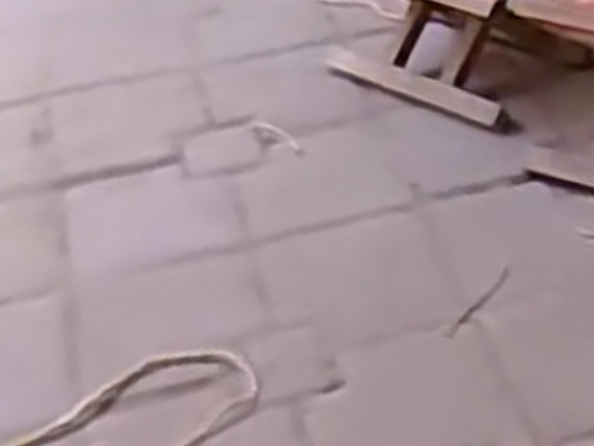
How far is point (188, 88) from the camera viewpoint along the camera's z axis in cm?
187.9

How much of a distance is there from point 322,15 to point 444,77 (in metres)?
0.306

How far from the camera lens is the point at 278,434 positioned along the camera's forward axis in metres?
1.287

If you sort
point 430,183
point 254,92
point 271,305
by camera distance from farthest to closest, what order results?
point 254,92 → point 430,183 → point 271,305

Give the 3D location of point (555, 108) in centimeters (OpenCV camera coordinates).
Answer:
(34.2, -15.1, 172.5)

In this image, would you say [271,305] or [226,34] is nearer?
[271,305]

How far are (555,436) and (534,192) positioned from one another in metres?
0.410

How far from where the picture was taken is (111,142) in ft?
5.718

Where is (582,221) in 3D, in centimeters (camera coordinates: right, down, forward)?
(33.1, -0.2, 151.5)

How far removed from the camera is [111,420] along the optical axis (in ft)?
4.383

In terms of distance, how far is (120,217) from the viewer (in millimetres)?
1614

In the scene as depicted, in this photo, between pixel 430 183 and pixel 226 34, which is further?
pixel 226 34

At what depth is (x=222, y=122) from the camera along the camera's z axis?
1.789 metres

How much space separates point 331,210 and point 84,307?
312mm

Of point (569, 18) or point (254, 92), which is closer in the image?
point (569, 18)

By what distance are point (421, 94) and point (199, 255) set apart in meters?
0.412

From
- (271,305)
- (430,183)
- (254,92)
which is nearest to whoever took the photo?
(271,305)

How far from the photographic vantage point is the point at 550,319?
4.512ft

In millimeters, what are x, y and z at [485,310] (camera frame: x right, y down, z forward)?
(200, 92, 1397)

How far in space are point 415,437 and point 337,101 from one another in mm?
661

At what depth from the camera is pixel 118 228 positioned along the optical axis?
5.245 feet

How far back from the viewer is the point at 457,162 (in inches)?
63.83

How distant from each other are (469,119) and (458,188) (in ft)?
0.521
